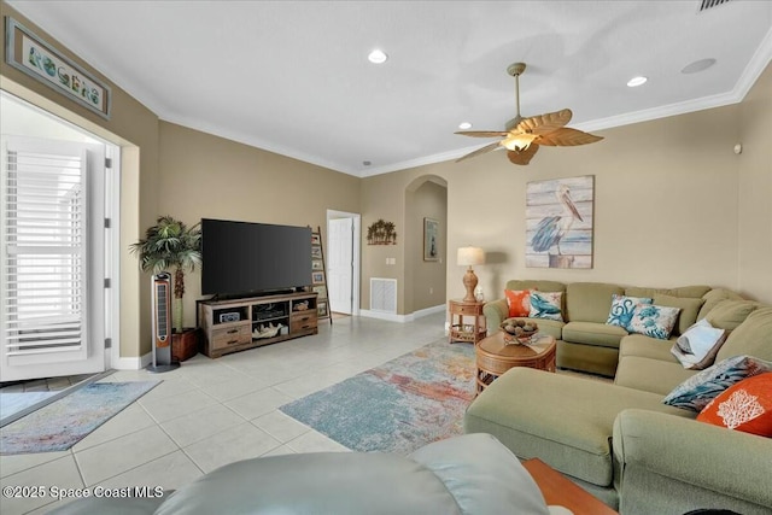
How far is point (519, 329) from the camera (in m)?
2.658
